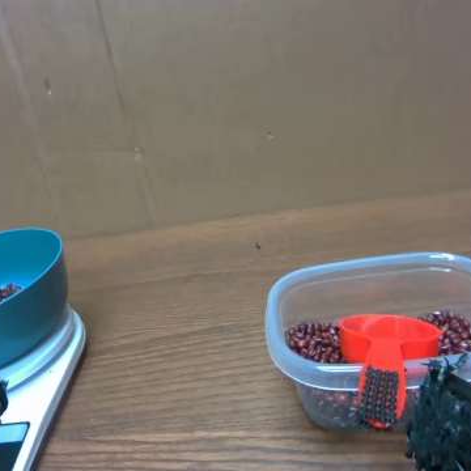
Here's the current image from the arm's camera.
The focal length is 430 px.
the orange scoop left or right of hand ... Right
range to the blue bowl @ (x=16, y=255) from gripper tips ... 404 mm
end effector to the orange scoop axial ... 130 mm
